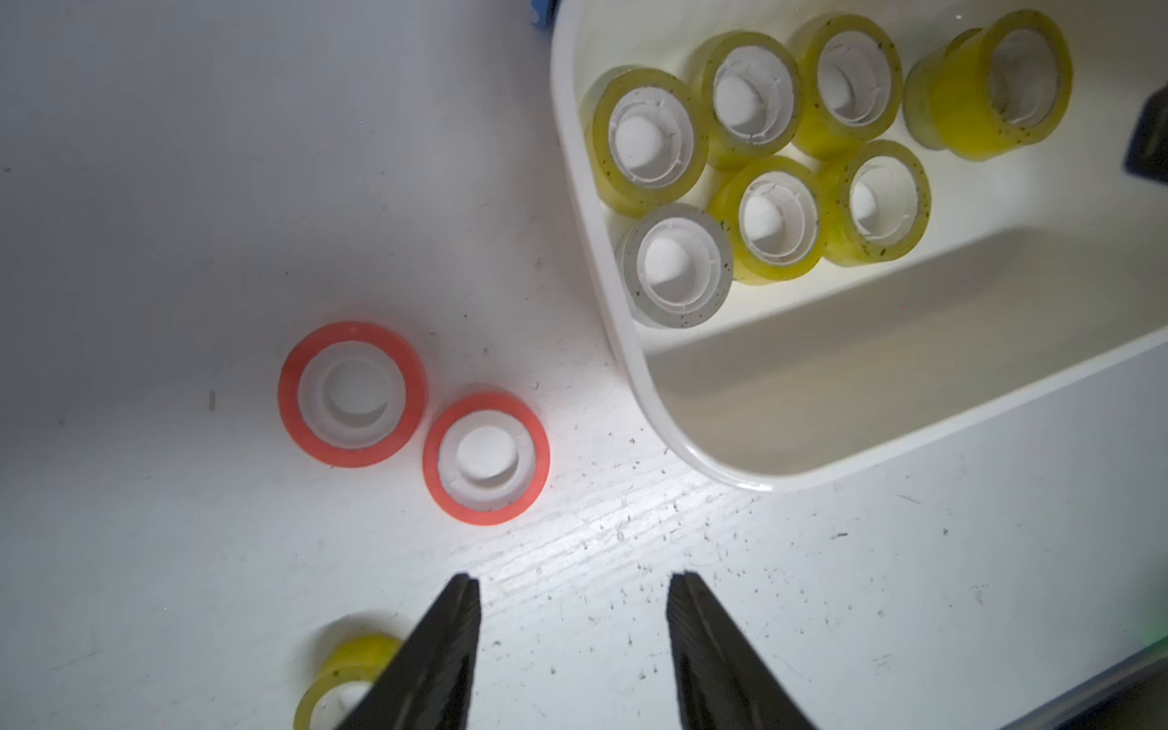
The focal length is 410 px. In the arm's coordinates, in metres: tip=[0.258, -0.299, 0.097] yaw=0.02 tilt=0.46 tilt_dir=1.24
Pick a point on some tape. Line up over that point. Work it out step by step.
Tape: pixel (878, 199)
Where the gripper would land: (547, 480)
Gap right in the picture ≈ 0.154 m
Gap up in the picture ≈ 0.116 m
Picture right, in the arm's axes = (cos(yaw), sin(yaw)) = (cos(0.02), sin(0.02)) = (1.000, 0.020)
Picture up, in the arm's axes = (-sin(yaw), cos(yaw)) = (-0.020, 1.000)
Move = gap right * picture right + gap up * picture up = 0.154 * (1.000, 0.020) + 0.116 * (-0.020, 1.000) = (0.152, 0.119) m
Target = tip + move = (0.258, -0.299) + (0.152, 0.119) = (0.410, -0.180) m
Length of the move = sqrt(0.152^2 + 0.119^2) = 0.193 m
Already lined up (within 0.02 m)? 0.193 >= 0.02, so no
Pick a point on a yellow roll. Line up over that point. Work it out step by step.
Yellow roll: pixel (849, 59)
Where the gripper would land: (547, 480)
Gap right in the picture ≈ 0.132 m
Gap up in the picture ≈ 0.169 m
Picture right, in the arm's axes = (cos(yaw), sin(yaw)) = (cos(0.02), sin(0.02)) = (1.000, 0.020)
Picture up, in the arm's axes = (-sin(yaw), cos(yaw)) = (-0.020, 1.000)
Move = gap right * picture right + gap up * picture up = 0.132 * (1.000, 0.020) + 0.169 * (-0.020, 1.000) = (0.129, 0.172) m
Target = tip + move = (0.258, -0.299) + (0.129, 0.172) = (0.387, -0.127) m
Length of the move = sqrt(0.129^2 + 0.172^2) = 0.215 m
Already lined up (within 0.02 m)? 0.215 >= 0.02, so no
